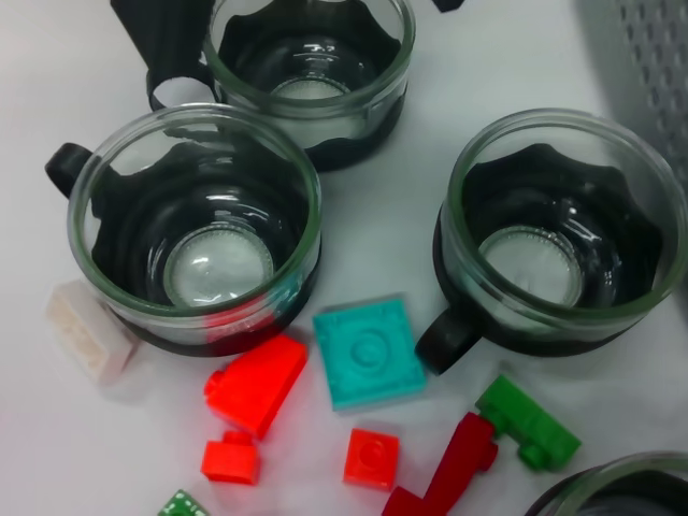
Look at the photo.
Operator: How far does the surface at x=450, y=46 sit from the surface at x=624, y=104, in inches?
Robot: 3.1 in
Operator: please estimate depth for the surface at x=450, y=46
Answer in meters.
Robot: 0.289 m
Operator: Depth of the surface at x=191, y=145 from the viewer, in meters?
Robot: 0.218 m
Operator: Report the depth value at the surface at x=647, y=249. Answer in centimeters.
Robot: 21.5 cm
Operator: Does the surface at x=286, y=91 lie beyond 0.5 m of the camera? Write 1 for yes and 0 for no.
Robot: 0
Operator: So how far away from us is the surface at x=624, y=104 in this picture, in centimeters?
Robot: 24.7 cm
